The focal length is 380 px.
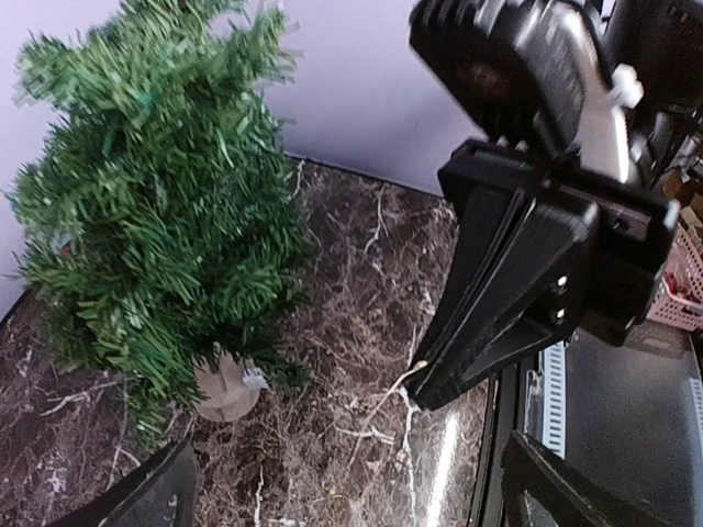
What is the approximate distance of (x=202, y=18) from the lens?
0.459 feet

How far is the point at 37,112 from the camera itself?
1.365 ft

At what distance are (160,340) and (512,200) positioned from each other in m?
0.174

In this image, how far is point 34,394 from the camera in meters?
0.364

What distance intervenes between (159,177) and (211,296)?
6.9cm

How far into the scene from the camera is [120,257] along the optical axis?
17.4 cm

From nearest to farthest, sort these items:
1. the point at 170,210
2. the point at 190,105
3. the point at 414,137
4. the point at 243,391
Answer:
the point at 190,105
the point at 170,210
the point at 243,391
the point at 414,137

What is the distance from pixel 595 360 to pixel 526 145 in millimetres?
568

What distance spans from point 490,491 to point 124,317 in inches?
16.69

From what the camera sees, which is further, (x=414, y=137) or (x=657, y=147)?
(x=414, y=137)

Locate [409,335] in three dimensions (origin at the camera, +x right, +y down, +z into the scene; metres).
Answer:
(0.092, 0.097, 0.508)

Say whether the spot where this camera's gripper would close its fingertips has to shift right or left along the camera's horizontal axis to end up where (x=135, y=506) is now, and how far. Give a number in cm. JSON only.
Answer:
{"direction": "left", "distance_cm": 4.4}

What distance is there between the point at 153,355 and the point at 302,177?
59.0cm

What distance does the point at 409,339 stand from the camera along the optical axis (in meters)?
0.503

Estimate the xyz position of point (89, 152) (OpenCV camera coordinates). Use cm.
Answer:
(-12.5, -5.6, 15.2)

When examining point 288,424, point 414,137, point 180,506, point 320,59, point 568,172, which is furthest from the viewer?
point 414,137

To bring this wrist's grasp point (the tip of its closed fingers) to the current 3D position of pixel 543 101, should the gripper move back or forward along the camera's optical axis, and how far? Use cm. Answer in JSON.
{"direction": "back", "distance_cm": 1.7}

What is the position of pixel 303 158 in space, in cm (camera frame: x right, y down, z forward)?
(-8.1, -22.2, 76.6)

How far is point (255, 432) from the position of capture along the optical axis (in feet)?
1.297

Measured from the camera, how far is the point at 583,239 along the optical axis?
0.106 meters

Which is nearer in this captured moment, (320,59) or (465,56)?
(465,56)

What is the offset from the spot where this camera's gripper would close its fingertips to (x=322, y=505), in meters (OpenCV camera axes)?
(-0.024, 0.204, 0.255)

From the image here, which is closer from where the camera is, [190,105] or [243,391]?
[190,105]

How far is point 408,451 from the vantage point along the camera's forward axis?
1.306 ft

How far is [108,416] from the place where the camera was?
14.67 inches

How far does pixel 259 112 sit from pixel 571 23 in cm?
16.5

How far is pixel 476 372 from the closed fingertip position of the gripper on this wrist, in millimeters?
61
